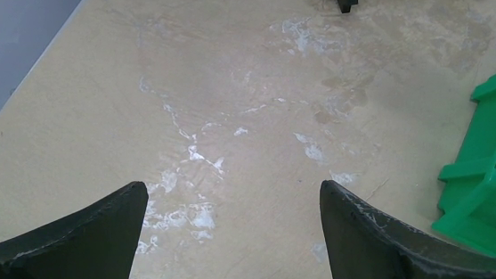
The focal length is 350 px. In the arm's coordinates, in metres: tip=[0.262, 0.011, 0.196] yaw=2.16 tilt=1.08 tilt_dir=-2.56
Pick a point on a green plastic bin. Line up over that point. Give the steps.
Green plastic bin: at (484, 190)
Spot straight below the gripper: (240, 205)
Error right in the image: about 0.183 m
Error up in the image: about 0.007 m
Image right, in the arm's axes = (cos(yaw), sin(yaw)) = (cos(2.16), sin(2.16)) = (-0.556, 0.831)
Image up, in the arm's axes = (-sin(yaw), cos(yaw)) = (-0.831, -0.556)
Move = error right * image right + error up * image up = 0.183 * (-0.556, 0.831) + 0.007 * (-0.831, -0.556) = (-0.108, 0.148) m
Target = tip + move = (0.262, 0.011) + (-0.108, 0.148) = (0.154, 0.159) m
Distance to move = sqrt((-0.108)^2 + 0.148^2) = 0.183 m
Lined up to begin with (within 0.02 m)? 0.183 >= 0.02, so no
